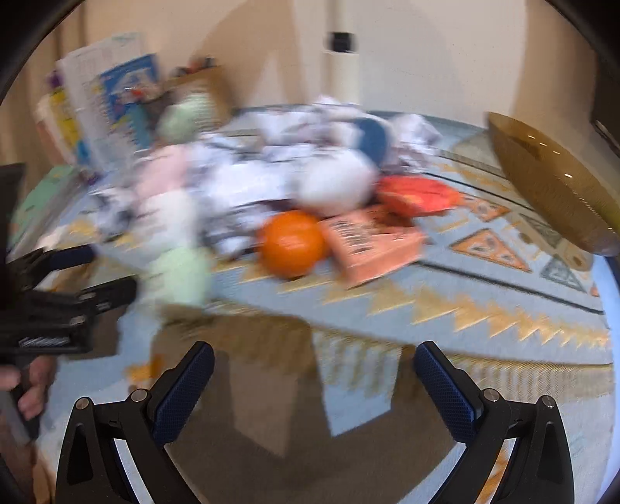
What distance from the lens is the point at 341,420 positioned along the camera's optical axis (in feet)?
0.320

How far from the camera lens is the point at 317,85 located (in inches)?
11.97

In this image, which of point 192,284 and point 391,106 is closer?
point 192,284

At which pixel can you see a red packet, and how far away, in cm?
(419, 196), 13.0 cm

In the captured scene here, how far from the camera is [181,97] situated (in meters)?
0.271

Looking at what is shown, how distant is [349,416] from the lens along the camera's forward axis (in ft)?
0.323

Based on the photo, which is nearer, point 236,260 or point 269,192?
point 269,192

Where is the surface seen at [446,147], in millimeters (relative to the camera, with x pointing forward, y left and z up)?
(265, -191, 177)

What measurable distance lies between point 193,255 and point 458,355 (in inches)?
6.16

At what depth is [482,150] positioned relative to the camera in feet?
0.863

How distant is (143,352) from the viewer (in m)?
0.120

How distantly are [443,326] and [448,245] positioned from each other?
68 mm

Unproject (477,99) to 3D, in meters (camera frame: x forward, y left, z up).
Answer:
(0.226, -0.257, 0.268)

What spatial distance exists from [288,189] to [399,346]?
0.373 ft

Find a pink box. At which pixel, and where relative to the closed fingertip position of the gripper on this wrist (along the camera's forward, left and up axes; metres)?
(372, 244), offset (0.007, -0.034, 0.053)

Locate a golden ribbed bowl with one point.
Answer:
(550, 182)

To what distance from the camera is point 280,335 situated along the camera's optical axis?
12.7cm

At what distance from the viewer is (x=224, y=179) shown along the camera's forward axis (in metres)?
0.129

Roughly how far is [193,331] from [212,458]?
0.248 feet

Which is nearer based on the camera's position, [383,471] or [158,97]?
[383,471]
